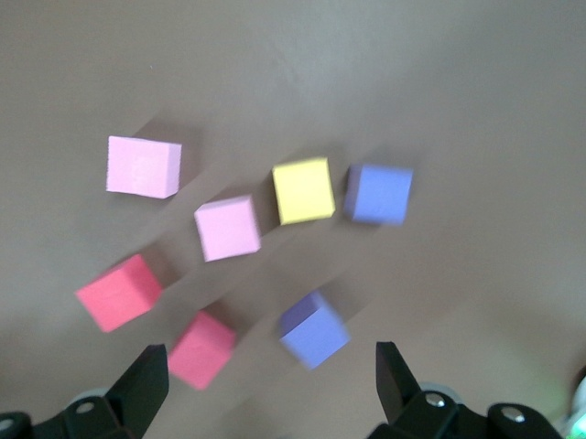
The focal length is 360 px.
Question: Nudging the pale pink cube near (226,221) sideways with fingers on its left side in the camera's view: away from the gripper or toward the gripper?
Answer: toward the gripper

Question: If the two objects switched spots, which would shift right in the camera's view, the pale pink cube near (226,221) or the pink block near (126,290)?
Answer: the pink block

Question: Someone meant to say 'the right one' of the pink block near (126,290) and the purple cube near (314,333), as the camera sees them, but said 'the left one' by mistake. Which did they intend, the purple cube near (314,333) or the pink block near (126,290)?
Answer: the purple cube

